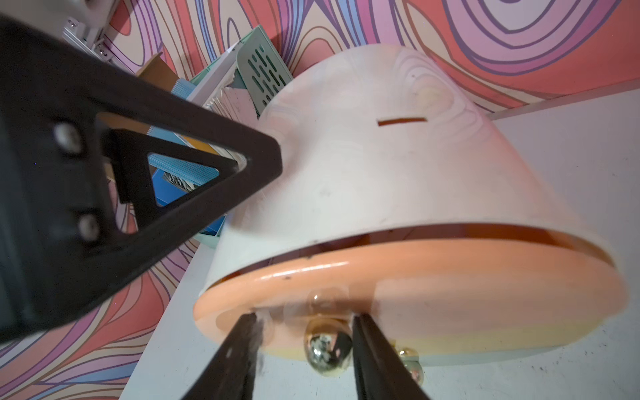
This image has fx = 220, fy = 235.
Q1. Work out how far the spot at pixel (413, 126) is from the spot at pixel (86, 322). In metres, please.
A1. 0.737 m.

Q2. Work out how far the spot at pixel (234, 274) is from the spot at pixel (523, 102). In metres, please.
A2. 0.488 m.

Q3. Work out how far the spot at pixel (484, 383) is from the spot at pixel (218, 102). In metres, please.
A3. 0.404 m.

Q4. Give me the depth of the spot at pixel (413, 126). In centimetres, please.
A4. 10.5 cm.

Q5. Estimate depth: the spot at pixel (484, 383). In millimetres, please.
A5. 213 mm.

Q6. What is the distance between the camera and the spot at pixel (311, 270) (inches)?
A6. 3.2 in.

